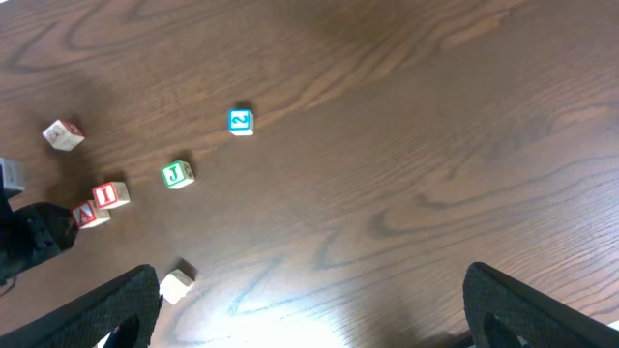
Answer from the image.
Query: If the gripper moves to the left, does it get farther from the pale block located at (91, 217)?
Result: No
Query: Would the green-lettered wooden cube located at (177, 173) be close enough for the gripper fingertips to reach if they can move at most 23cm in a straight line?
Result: No
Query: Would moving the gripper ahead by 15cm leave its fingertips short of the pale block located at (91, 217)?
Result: Yes
